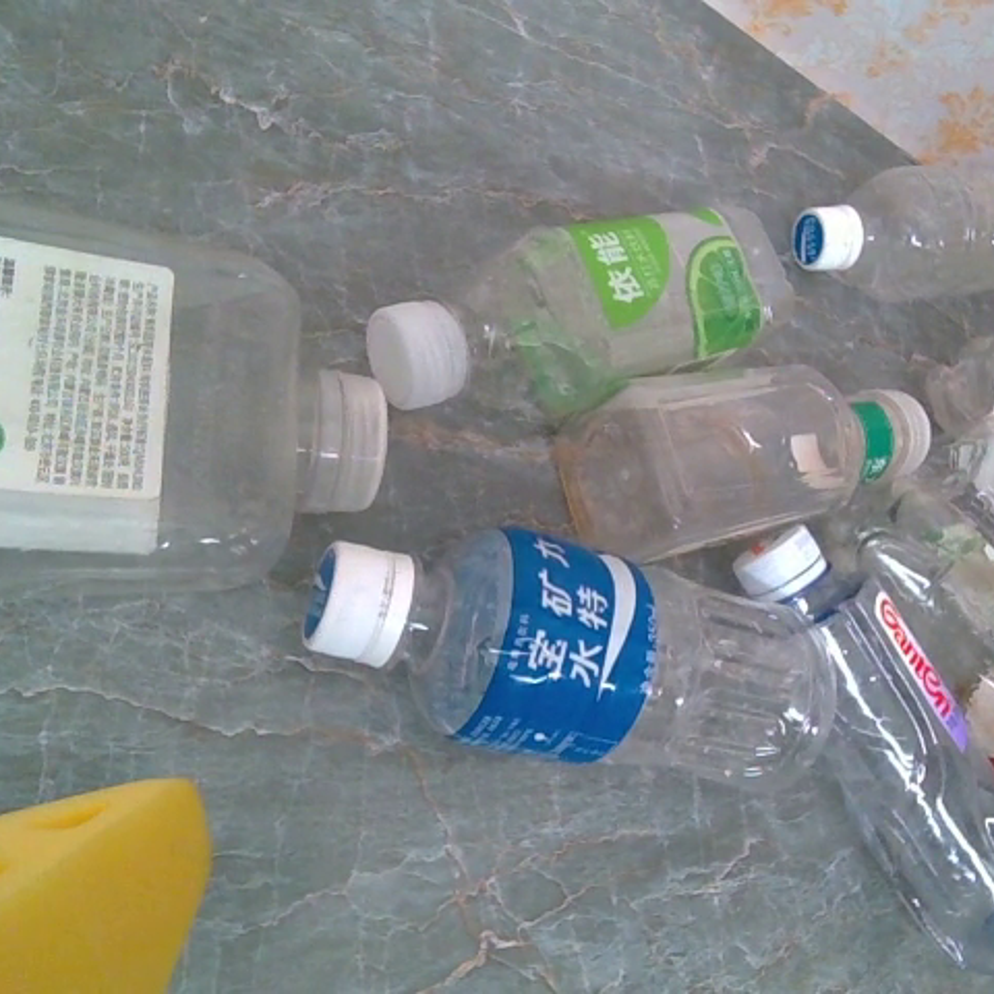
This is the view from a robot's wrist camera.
> Is the blue-labelled bottle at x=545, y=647 thinner than 3 centimetres across?
nope
> If the blue-labelled bottle at x=545, y=647 had to go to where the blue label at x=568, y=692 is, what would the move be in the camera's left/right, up/down and forward/back directions?
right by 0.6 centimetres, down by 1.3 centimetres and forward by 0.4 centimetres
